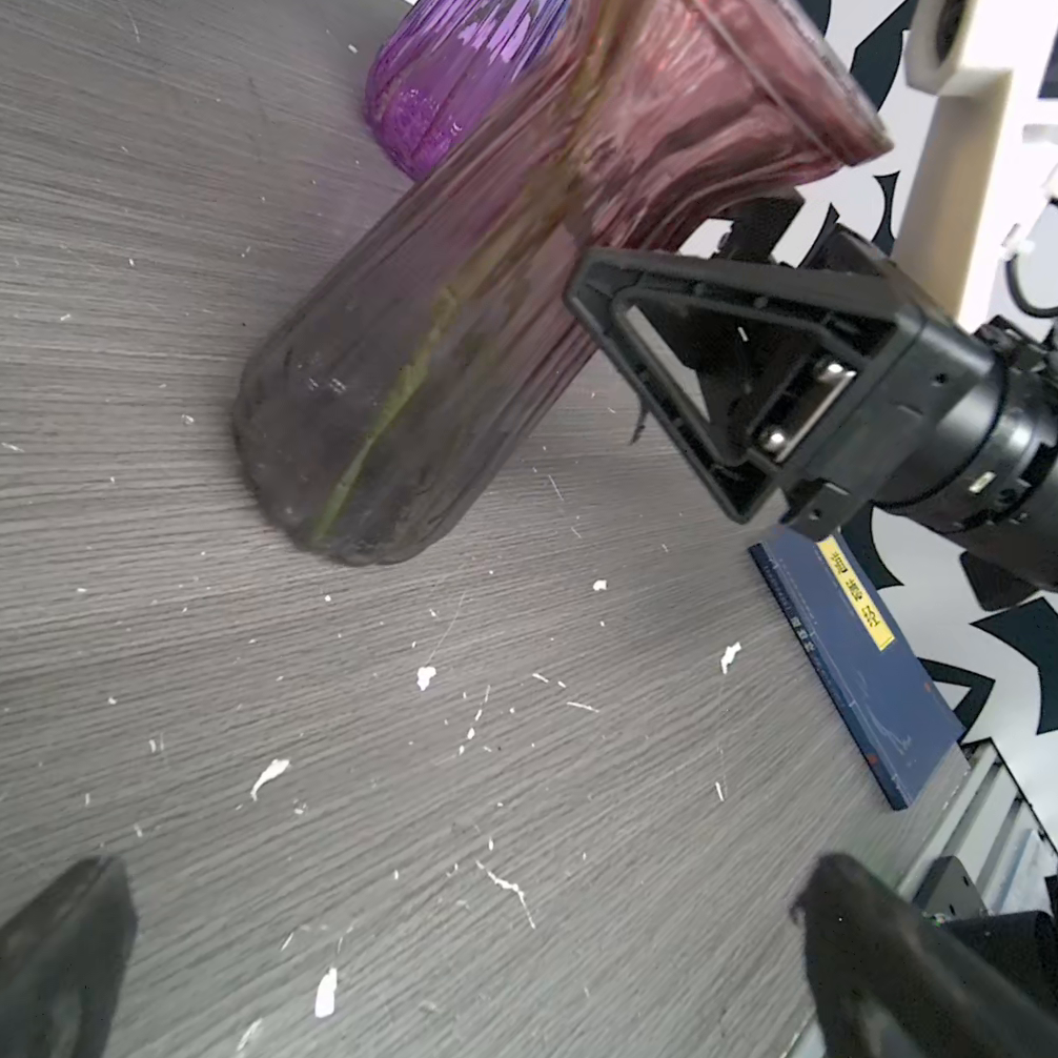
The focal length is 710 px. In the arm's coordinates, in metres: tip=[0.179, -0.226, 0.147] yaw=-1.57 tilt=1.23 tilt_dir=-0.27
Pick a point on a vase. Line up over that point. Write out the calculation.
Vase: pixel (687, 102)
Spot straight below the gripper: (125, 1006)
Gap right in the picture ≈ 0.036 m
Gap up in the picture ≈ 0.170 m
Picture right, in the arm's axes = (cos(yaw), sin(yaw)) = (cos(-1.57), sin(-1.57)) = (0.001, -1.000)
Picture up, in the arm's axes = (-sin(yaw), cos(yaw)) = (1.000, 0.001)
Move = gap right × picture right + gap up × picture up = 0.036 × (0.001, -1.000) + 0.170 × (1.000, 0.001) = (0.170, -0.036) m
New position = tip + move = (0.179, -0.226) + (0.170, -0.036) = (0.349, -0.262) m
Distance to move = √(0.170² + (-0.036)²) = 0.174 m
Lined up already (within 0.02 m)? 0.174 ≥ 0.02, so no
